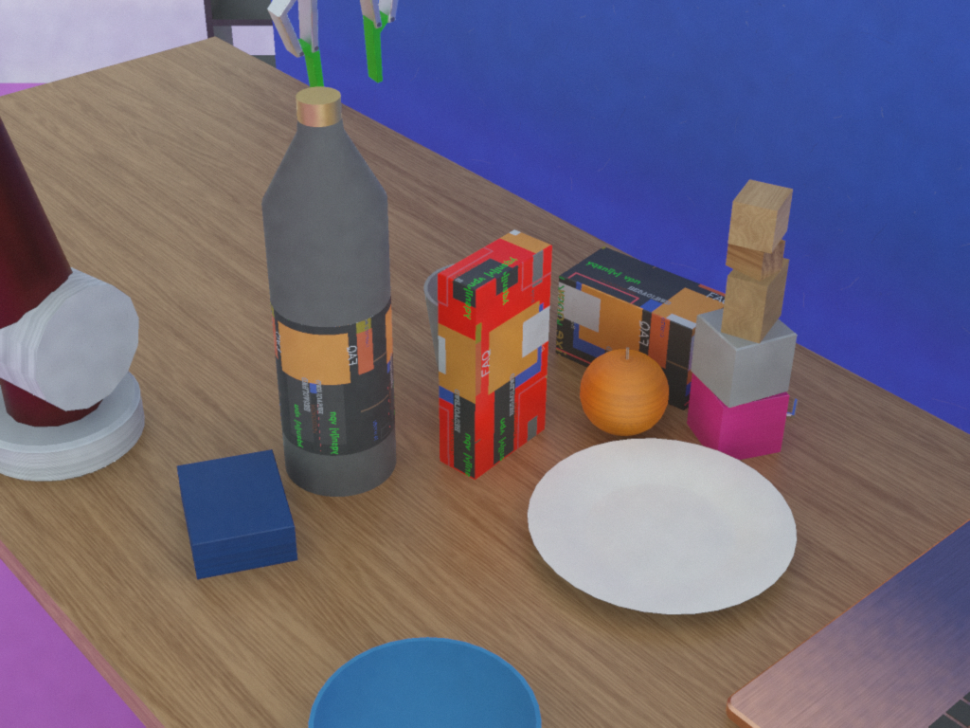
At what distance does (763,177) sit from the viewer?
1.353 m

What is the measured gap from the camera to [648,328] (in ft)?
3.810

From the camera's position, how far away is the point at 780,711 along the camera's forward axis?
0.891m

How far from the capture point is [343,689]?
88.2 centimetres

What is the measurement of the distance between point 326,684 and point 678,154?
29.70 inches

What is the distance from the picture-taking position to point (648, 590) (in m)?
0.985

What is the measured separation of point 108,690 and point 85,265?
0.653 metres

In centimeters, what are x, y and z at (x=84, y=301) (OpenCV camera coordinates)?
(-29.6, -4.6, 104.0)

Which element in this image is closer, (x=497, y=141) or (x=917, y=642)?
(x=917, y=642)

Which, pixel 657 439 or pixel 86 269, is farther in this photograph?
pixel 86 269

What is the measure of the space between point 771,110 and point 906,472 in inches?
15.23

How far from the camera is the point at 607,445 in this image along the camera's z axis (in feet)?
3.645

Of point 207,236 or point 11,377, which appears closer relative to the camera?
point 11,377

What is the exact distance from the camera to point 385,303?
1015mm

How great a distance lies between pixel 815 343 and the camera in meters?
1.382

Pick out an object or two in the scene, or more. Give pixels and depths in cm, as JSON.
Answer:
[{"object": "plate", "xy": [661, 526], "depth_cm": 105.0}]

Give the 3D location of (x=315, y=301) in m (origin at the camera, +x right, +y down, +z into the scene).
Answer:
(-0.118, -0.043, 0.982)

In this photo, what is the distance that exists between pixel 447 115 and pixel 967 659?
3.242 feet
